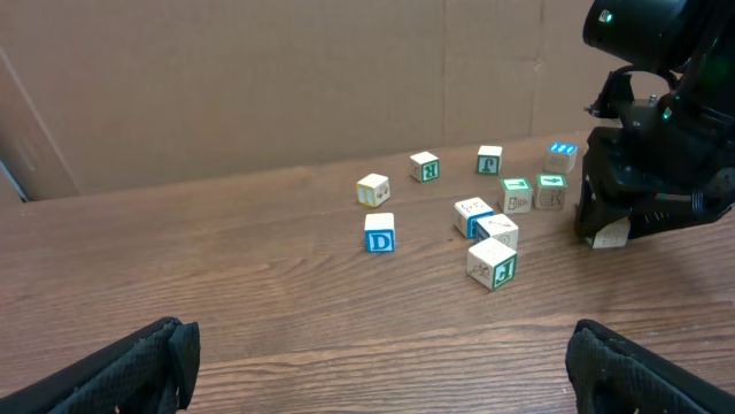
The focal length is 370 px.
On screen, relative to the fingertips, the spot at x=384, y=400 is lower.
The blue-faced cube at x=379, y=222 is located 29.1 centimeters from the end effector's fingertips.
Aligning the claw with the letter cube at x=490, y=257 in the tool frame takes 10.7 centimeters to the right and 10.9 centimeters down.
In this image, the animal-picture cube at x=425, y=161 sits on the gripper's right.
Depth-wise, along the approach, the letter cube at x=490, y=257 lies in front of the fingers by 20.3 centimeters.
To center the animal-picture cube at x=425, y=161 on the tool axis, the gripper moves 7.7 centimeters to the right and 9.5 centimeters down.
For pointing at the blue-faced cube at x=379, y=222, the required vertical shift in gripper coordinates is down.
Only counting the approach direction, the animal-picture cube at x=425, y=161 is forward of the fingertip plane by 41.4 centimeters.
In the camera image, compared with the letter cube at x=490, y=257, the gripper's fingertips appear lower.
